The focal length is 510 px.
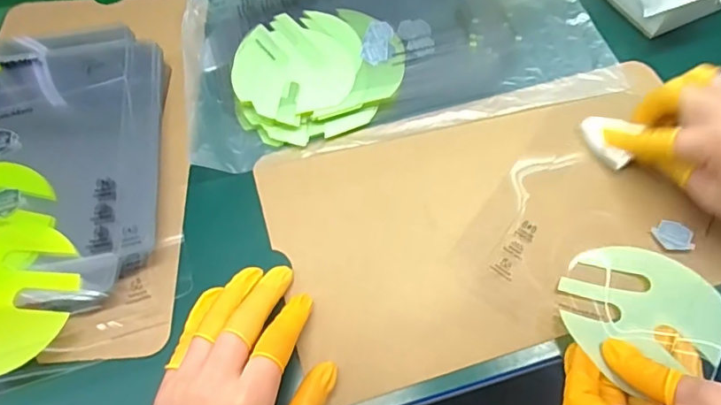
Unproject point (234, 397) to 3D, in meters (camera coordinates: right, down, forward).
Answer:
(-0.063, 0.098, 0.258)

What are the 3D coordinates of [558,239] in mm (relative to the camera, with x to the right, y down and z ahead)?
(134, 25, 354)

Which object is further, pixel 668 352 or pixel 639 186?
pixel 639 186

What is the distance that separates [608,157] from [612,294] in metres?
0.100

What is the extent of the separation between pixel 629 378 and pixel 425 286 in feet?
0.405

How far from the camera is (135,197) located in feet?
1.132

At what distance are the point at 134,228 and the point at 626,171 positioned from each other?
0.341 metres

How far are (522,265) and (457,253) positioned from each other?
4.2cm

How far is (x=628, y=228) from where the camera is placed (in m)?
0.356

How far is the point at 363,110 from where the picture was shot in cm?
39.9

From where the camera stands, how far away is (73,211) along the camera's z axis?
0.339 m

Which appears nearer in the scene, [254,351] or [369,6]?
[254,351]

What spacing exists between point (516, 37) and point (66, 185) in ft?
1.209

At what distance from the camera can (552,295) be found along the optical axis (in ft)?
1.086

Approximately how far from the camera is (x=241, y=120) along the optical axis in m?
0.401

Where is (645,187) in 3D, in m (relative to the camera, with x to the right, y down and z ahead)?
(0.199, -0.011, 0.366)

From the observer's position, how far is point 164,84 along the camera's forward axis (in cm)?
41.3

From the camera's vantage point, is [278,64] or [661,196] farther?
[278,64]

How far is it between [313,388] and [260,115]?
0.204 m

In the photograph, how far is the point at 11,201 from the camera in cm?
34.4

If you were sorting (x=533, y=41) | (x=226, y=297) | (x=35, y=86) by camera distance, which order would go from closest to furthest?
(x=226, y=297), (x=35, y=86), (x=533, y=41)

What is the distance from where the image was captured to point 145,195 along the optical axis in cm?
34.9

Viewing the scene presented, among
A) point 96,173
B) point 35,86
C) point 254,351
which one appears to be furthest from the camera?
point 35,86
